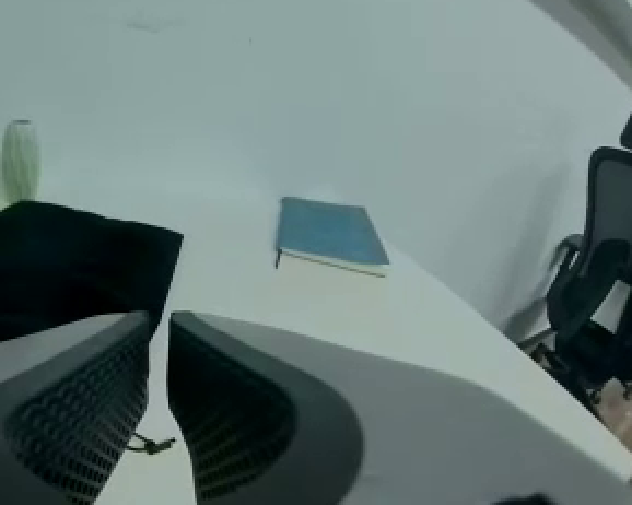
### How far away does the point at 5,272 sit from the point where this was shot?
227 millimetres

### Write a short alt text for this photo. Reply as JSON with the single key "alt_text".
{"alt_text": "A blue notebook and a black cloth-like item on a white table, seen past two gripper fingers, with an office chair at the right."}

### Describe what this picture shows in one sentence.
A gripper with two textured fingers is over a white table holding a blue book, a dark item and a pale green ribbed object, with a black mesh-backed chair off to the right.

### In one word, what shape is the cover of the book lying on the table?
Rectangular

